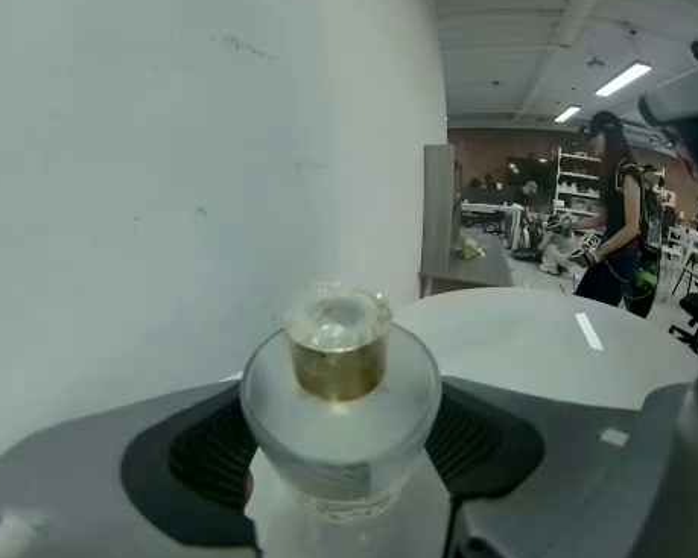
Input: Of the point at (388, 73) and the point at (452, 429), which is a longer way from the camera?
Output: the point at (388, 73)
Input: Say how far the point at (294, 219) is from the point at (508, 247).
Output: ~454.1 cm
Input: Report the depth value at the point at (266, 380).
Output: ~9.0 cm
